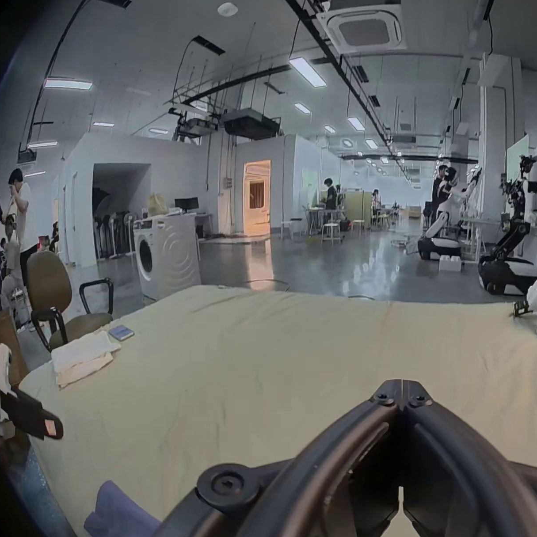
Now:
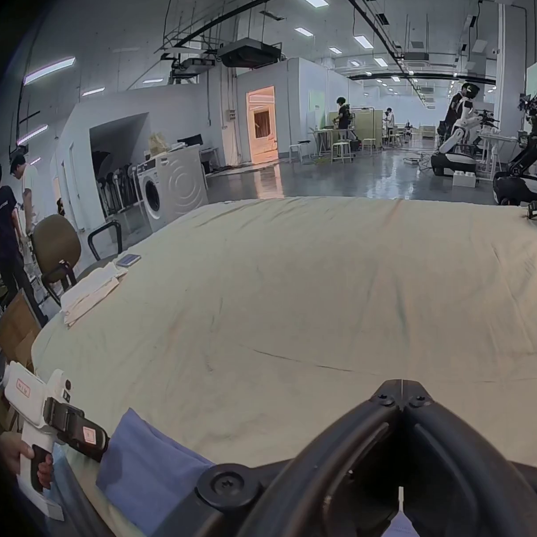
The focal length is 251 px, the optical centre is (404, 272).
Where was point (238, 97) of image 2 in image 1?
[236, 166]
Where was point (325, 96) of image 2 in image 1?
[318, 174]
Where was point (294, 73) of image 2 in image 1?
[290, 150]
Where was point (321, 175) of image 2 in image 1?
[310, 254]
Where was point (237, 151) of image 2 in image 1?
[231, 221]
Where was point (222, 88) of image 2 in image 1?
[222, 154]
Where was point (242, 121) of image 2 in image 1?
[238, 191]
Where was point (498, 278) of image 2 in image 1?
[488, 392]
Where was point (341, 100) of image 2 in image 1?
[329, 182]
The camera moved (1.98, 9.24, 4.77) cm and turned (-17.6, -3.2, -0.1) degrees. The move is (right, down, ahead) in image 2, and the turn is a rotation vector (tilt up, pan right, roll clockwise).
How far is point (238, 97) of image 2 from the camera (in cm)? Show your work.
Same point in image 1: (236, 166)
Lens distortion: too large to triangulate
Depth ≈ 500.5 cm
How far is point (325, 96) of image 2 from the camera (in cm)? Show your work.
Same point in image 1: (318, 174)
Lens distortion: too large to triangulate
Depth ≈ 570.9 cm
